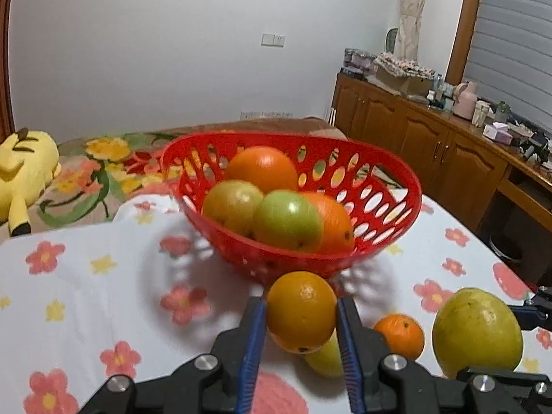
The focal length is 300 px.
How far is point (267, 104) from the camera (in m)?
2.140
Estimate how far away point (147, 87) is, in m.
1.637
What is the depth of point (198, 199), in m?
0.292
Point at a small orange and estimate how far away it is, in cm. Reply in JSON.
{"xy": [403, 334], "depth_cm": 21.4}
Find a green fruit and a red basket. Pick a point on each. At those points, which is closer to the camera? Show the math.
Green fruit: at (285, 220), depth ≈ 19.6 cm
Red basket: at (339, 168), depth ≈ 37.4 cm
Comparison: 19.6 < 37.4
Closer to the camera: green fruit
